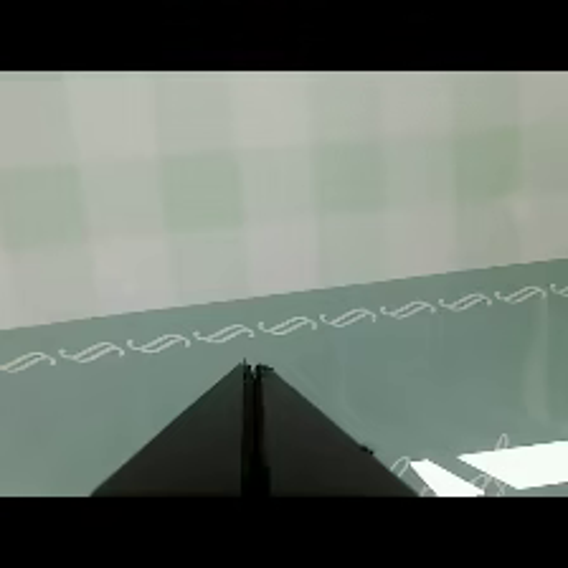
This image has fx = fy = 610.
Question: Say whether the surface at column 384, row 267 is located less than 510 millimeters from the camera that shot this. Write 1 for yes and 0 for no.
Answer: 1

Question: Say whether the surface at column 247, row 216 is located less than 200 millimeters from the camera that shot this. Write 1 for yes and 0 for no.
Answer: 0

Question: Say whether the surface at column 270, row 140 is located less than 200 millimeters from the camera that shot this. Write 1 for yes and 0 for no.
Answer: 0

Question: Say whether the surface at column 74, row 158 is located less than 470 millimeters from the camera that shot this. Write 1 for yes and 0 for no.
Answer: 1

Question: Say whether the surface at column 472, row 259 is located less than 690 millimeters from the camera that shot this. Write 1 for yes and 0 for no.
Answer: 1

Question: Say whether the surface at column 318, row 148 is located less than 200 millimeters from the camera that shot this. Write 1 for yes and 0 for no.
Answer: 0

